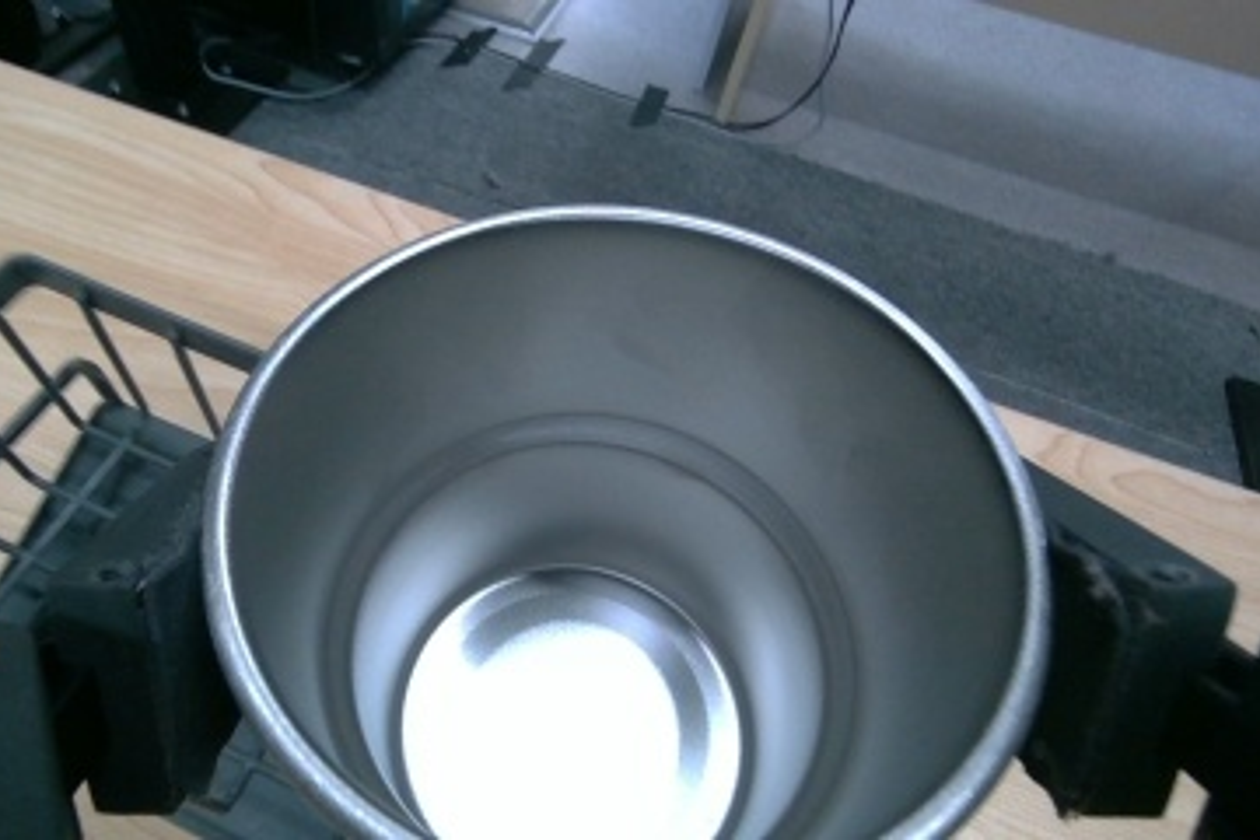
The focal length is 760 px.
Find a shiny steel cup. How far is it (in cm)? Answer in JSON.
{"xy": [628, 586], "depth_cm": 11.6}
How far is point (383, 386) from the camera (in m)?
0.087
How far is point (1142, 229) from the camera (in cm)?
136.1
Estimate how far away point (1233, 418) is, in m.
1.141
